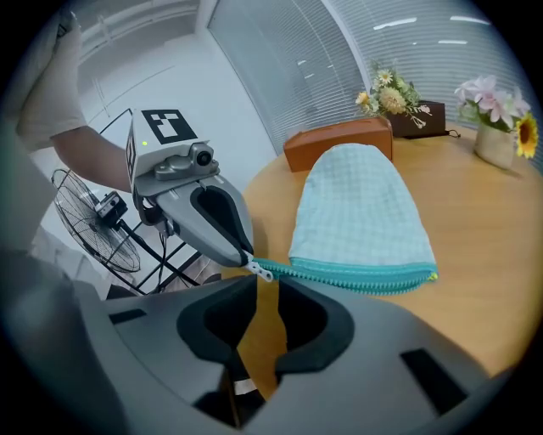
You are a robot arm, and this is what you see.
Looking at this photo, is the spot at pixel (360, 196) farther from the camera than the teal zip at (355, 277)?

Yes.

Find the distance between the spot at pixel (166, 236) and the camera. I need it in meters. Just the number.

0.159

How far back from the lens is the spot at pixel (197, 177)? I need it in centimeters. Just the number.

13.6

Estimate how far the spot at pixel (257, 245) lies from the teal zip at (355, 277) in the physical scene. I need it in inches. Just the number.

5.5

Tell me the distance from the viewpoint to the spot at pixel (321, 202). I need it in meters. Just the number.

0.160

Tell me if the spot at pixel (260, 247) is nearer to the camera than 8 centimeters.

No.

